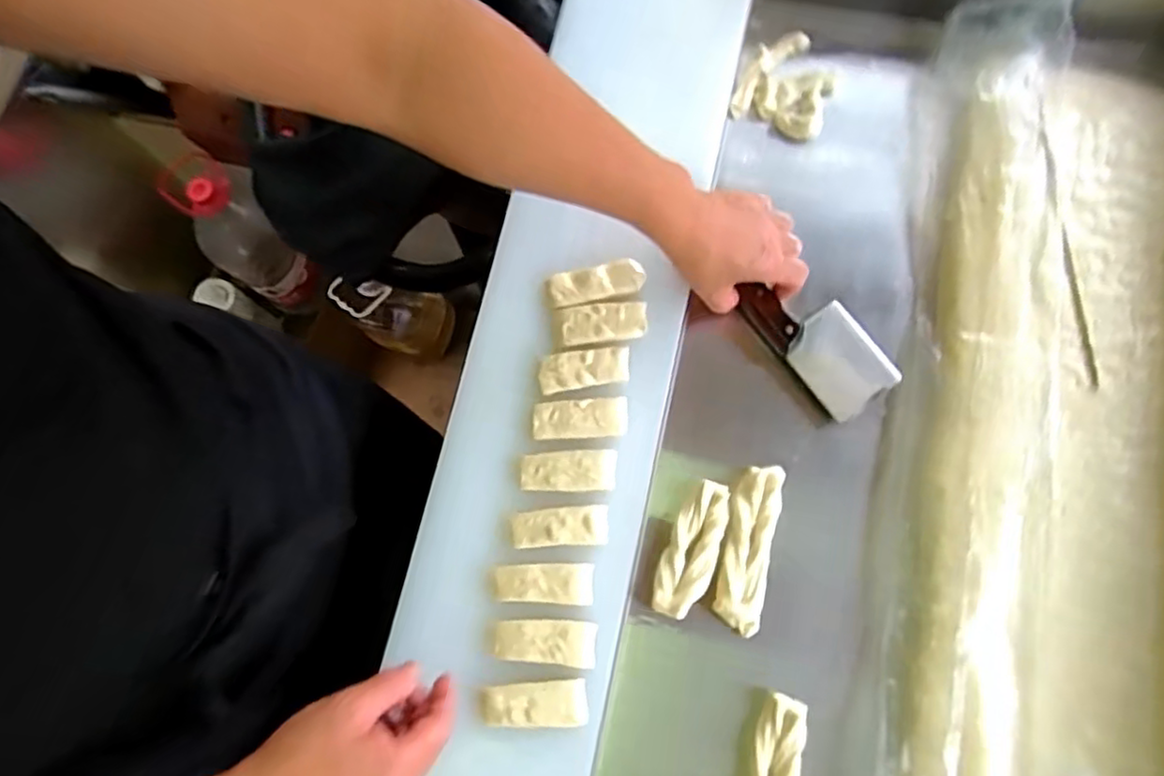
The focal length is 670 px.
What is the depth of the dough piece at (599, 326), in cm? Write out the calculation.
Edge pixels: (551, 330), (646, 318)
Physical size ≈ 8.5 cm
Apparent size = √((646 − 551)² + (330 − 318)²) = 96 px
Distance from the camera = focal length × physical size / apparent size = 670 × 8.5 / 96 = 59.3 cm
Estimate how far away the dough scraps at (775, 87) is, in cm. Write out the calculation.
Edge pixels: (806, 34), (769, 129)
Physical size ≈ 10.1 cm
Apparent size = √((806 − 769)² + (129 − 34)²) = 102 px
Distance from the camera = focal length × physical size / apparent size = 670 × 10.1 / 102 = 66.3 cm
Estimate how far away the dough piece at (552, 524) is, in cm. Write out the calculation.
Edge pixels: (509, 528), (608, 525)
Physical size ≈ 8.2 cm
Apparent size = √((608 − 509)² + (528 − 525)²) = 99 px
Distance from the camera = focal length × physical size / apparent size = 670 × 8.2 / 99 = 55.5 cm
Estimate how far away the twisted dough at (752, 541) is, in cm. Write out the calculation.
Edge pixels: (762, 467), (732, 630)
Physical size ≈ 13.7 cm
Apparent size = √((762 − 732)² + (630 − 467)²) = 166 px
Distance from the camera = focal length × physical size / apparent size = 670 × 13.7 / 166 = 55.3 cm
